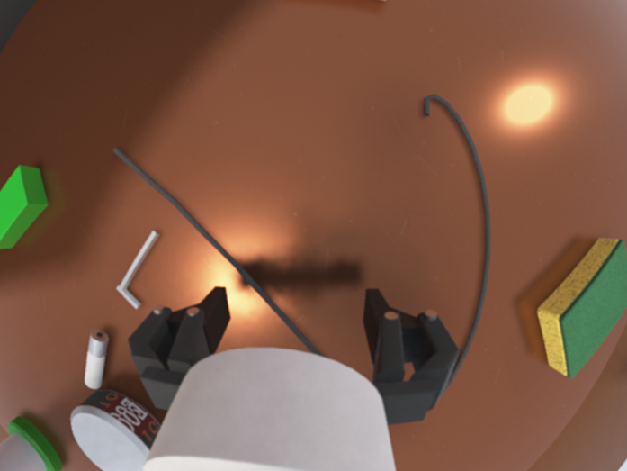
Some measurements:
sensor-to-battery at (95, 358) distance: 15.2 centimeters
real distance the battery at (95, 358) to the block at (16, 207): 13.1 centimeters
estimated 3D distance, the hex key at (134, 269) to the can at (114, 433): 12.3 centimeters
